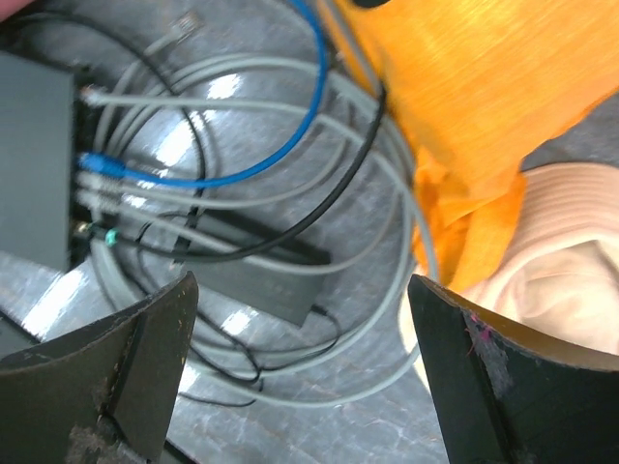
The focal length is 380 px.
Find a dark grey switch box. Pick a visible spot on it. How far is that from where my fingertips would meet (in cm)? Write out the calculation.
Where the fingertips would meet: pixel (302, 286), depth ≈ 14.9 cm
Dark grey switch box: pixel (37, 92), depth ≈ 25.4 cm
Ahead = object depth - fingertip depth = 25.4 - 14.9 = 10.5 cm
Right of the fingertips ≈ -18.2 cm
Down from the fingertips ≈ -11.6 cm
Straight-line distance = √(ahead² + right² + down²) = √(10.5² + (-18.2)² + (-11.6)²) = 24.0 cm
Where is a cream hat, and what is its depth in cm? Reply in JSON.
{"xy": [553, 284], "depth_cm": 30.1}
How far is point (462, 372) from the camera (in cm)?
10.0
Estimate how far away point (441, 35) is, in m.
0.176
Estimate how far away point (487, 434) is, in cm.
8.7
